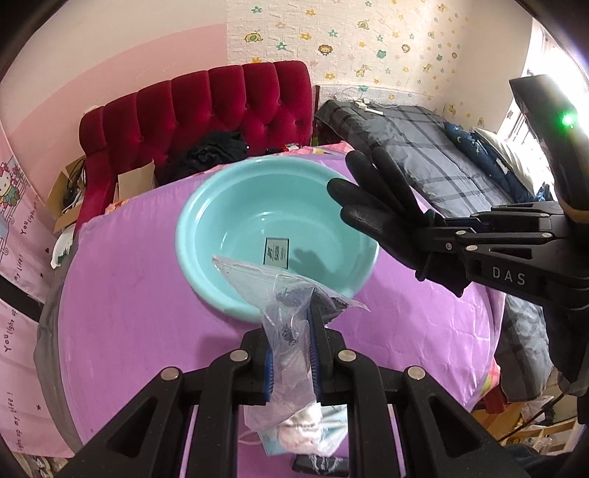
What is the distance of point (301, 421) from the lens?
8.56 inches

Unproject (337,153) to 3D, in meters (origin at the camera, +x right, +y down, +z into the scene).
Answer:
(0.124, -0.276, 0.565)

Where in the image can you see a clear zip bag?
(284, 305)

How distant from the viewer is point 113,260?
339 millimetres

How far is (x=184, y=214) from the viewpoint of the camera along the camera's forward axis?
0.965 feet

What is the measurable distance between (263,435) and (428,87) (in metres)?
2.335

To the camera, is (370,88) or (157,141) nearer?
(157,141)

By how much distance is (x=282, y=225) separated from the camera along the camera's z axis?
1.305 ft

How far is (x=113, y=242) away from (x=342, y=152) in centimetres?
61.2

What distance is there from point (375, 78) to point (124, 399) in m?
1.919

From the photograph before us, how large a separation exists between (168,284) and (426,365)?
0.436m

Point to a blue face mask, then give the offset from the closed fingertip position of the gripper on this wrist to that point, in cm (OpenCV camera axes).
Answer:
[331,430], offset (4.8, 17.1, 7.5)

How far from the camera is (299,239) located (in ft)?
1.266

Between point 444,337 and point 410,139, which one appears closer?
point 444,337

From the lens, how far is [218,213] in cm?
34.7

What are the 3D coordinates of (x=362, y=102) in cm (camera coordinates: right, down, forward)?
(45.7, -98.8, 117.6)

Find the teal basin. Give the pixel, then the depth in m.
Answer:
(206,206), 0.326 m

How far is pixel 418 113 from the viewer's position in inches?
51.69

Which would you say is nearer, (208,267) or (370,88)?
(208,267)

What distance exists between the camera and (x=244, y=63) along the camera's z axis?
2.748 feet
